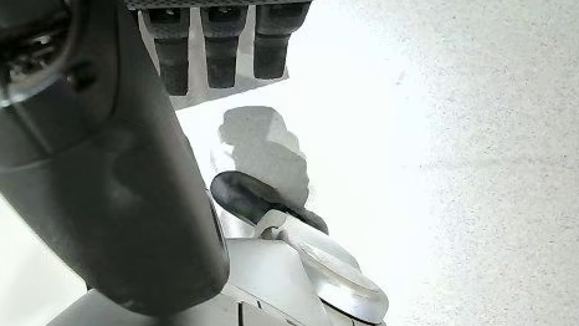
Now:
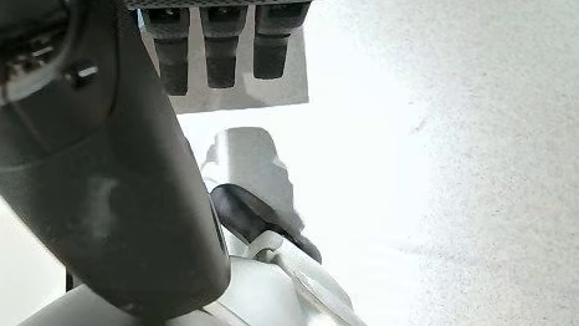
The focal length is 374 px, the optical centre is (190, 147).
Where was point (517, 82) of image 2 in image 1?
[486, 19]
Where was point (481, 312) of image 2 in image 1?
[490, 248]
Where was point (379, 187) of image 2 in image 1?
[371, 146]
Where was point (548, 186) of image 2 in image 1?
[533, 114]
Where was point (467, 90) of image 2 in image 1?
[439, 36]
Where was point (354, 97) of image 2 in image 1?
[332, 64]
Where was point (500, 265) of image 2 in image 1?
[500, 199]
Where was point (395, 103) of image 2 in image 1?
[372, 62]
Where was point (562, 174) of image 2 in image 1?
[544, 100]
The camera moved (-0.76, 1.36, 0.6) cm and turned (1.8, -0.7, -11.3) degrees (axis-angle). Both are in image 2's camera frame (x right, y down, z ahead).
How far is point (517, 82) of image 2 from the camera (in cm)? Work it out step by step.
Match in image 1: (486, 19)
Lens distortion: small
Corrected for the turn = (486, 19) rotated by (-1.8, 0.7, 11.3) degrees = (509, 91)
Disparity in y = 91 - 82 = 9 px, too small to triangulate
Depth by eye: about 57.6 cm
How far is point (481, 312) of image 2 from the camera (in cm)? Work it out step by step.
Match in image 1: (490, 248)
Lens distortion: small
Corrected for the turn = (490, 248) rotated by (-1.8, 0.7, 11.3) degrees = (474, 320)
Disparity in y = 320 - 312 = 8 px, too small to triangulate
Depth by eye: about 56.8 cm
